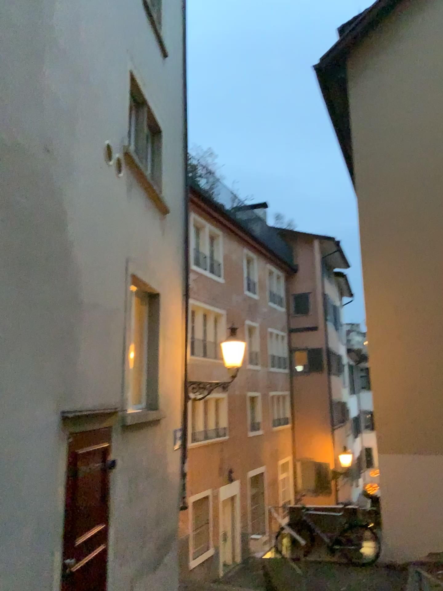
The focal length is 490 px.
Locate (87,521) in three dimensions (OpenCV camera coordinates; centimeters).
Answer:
(-110, 193, 407)

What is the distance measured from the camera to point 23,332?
341cm

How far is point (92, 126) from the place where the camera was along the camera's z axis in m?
4.78

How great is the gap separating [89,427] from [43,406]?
75cm

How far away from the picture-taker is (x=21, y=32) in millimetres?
3352

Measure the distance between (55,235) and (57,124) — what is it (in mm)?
911

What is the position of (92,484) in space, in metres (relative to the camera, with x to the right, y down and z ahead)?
(-1.10, 1.67, 4.20)

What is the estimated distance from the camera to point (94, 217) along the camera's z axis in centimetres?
471

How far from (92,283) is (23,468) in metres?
1.81

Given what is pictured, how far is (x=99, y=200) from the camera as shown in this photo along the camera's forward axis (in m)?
4.85

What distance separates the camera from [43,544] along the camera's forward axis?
361cm

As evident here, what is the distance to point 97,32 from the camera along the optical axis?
189 inches

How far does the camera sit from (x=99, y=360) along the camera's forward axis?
4.70 meters

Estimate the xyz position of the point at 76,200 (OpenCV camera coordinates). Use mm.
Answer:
(-1274, -779, 4332)

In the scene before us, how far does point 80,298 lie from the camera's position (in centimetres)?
440
